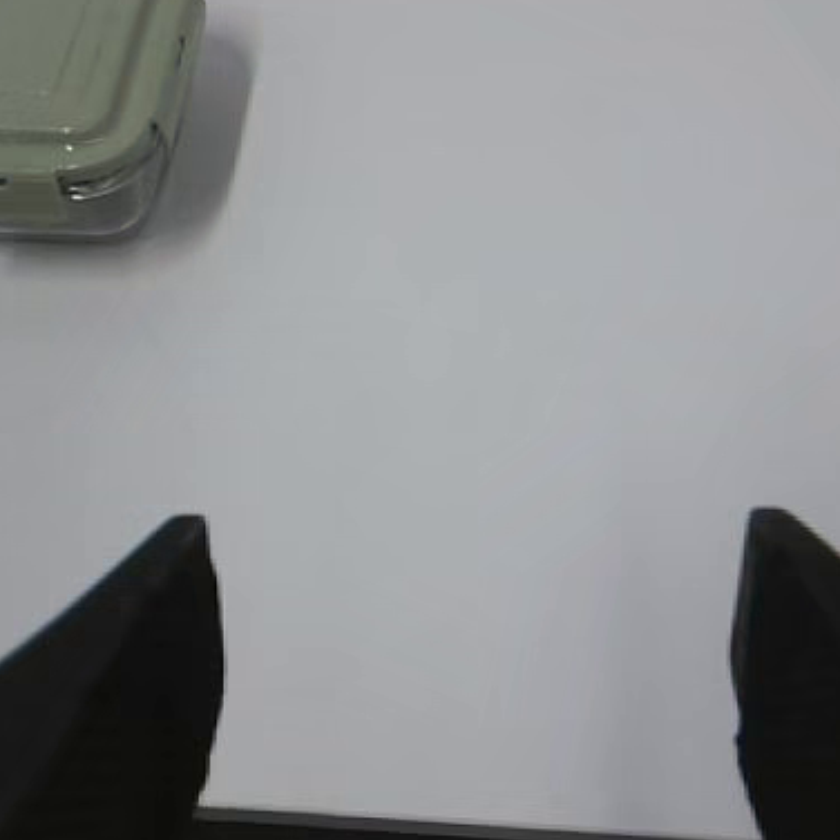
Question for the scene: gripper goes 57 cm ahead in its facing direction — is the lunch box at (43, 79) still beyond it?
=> No.
